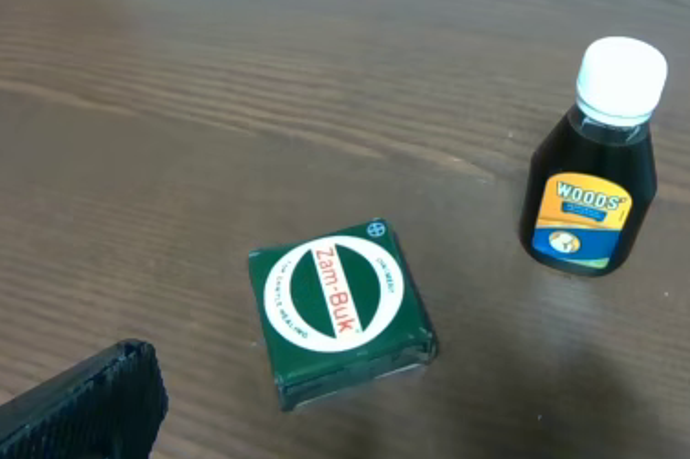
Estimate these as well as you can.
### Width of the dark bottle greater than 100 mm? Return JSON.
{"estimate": false}

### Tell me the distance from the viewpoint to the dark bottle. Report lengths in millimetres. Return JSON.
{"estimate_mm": 238}

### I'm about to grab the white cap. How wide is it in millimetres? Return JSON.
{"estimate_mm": 29}

